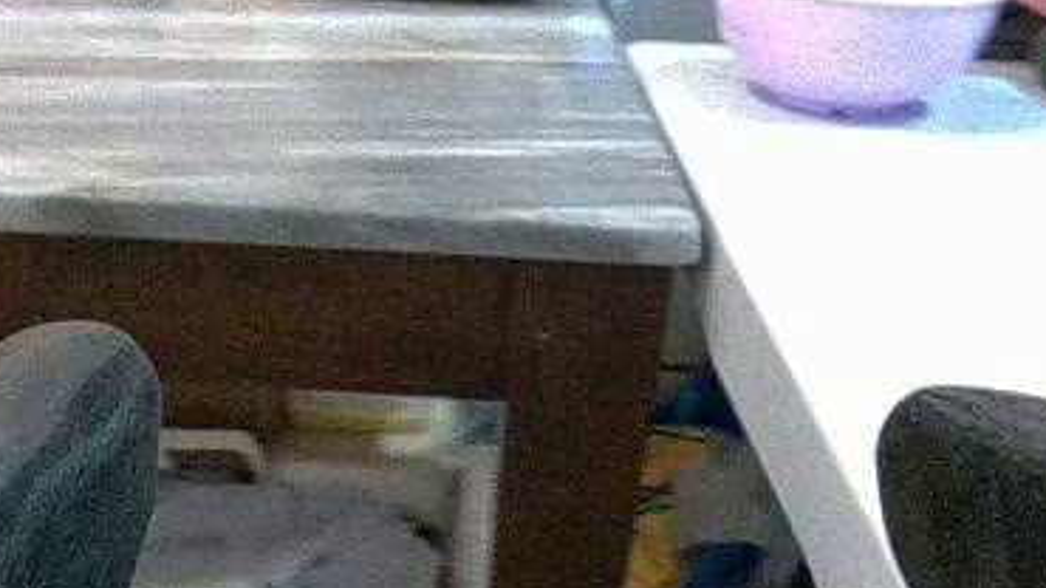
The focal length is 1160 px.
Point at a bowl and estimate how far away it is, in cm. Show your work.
Location: (832, 35)
Edges: (720, 26), (982, 47)
Size in the image = √((982 - 720)² + (47 - 26)²) = 263 px
Physical size ≈ 12.6 cm
Depth = focal length · physical size / size in the image = 1160 · 12.6 / 263 = 55.6 cm
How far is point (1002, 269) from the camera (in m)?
0.40
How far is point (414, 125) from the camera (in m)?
0.51
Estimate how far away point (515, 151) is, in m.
0.49
